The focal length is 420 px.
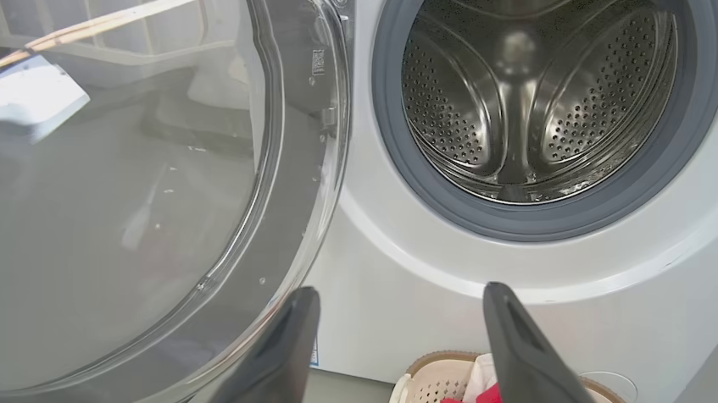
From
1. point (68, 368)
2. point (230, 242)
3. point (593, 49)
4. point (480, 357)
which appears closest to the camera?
point (68, 368)

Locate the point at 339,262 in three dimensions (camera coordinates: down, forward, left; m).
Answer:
(0.084, 0.555, 0.024)

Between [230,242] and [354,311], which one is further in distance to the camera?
[354,311]

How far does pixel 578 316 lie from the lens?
48.6cm

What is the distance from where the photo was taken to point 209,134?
31.8cm

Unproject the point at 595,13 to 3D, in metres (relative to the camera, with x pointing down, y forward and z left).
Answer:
(-0.316, 0.670, -0.393)

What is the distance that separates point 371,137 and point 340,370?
393mm

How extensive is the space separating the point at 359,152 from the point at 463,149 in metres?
0.425

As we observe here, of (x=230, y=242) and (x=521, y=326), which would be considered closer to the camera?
(x=521, y=326)

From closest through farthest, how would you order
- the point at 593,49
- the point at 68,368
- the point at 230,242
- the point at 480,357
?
1. the point at 68,368
2. the point at 230,242
3. the point at 480,357
4. the point at 593,49

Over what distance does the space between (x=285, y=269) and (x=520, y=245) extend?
0.307m

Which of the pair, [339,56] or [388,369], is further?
[388,369]

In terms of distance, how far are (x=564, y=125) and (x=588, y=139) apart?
0.169 feet

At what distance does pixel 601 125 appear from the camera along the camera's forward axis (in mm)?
730

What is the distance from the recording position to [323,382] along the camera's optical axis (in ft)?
2.223

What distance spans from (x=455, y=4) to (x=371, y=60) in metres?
0.390

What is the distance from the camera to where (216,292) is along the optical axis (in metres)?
0.339

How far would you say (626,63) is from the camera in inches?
26.75

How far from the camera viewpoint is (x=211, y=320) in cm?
31.9

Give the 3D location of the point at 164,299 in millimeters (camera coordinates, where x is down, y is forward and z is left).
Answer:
(73, 315, 142)

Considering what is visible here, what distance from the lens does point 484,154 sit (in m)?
0.853

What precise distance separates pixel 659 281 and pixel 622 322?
7.3 centimetres

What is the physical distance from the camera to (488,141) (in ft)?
2.758
